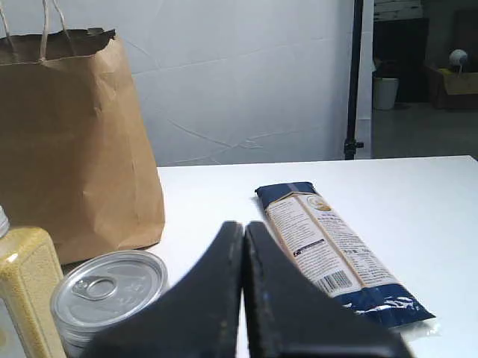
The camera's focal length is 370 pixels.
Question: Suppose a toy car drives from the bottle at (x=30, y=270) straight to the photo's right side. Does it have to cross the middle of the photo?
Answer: yes

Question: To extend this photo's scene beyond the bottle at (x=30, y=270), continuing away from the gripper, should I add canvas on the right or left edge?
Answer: left

